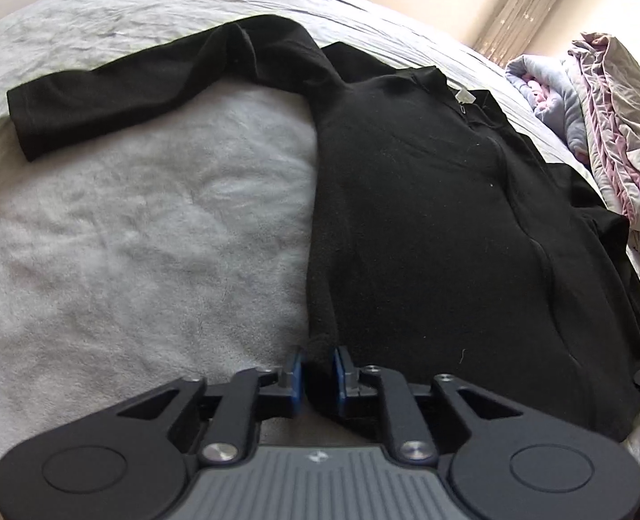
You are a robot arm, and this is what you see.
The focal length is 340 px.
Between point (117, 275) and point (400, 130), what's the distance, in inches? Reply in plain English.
Between point (117, 275) and point (400, 130), the distance is 11.0 inches.
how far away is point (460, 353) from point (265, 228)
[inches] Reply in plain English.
The segment joining point (265, 228) and point (460, 353) has a length of 5.3 inches.
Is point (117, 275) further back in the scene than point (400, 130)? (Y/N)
N
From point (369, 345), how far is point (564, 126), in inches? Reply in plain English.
Going straight from point (369, 345) to point (564, 126) covers 42.7 inches.
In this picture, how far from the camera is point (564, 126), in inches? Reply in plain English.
In this image, the depth of point (564, 126) is roughly 30.8 inches.
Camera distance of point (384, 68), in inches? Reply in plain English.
From the viewpoint of this photo, point (384, 68) is 15.5 inches away.
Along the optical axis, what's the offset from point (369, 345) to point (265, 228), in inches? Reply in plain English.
From the camera, point (265, 228) is more distant than point (369, 345) by 1.3 inches.
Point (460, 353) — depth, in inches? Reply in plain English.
The estimated depth of point (460, 353) from the camera is 6.8 inches.
